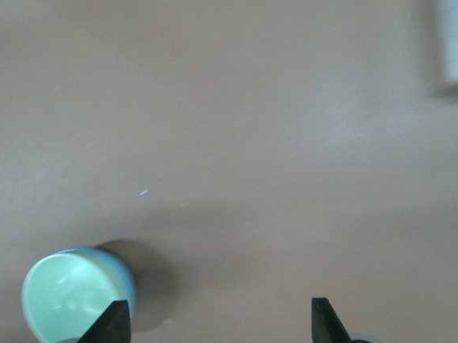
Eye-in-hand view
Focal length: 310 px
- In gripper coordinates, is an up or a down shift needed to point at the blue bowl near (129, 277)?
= down
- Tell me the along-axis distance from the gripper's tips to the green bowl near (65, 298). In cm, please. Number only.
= 22.8
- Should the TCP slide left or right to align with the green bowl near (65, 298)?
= left
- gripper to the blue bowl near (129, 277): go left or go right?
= left
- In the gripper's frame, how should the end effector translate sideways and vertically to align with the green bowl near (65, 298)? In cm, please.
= 21.8 left, 10.7 down
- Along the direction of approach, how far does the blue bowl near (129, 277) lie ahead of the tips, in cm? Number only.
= 24.0
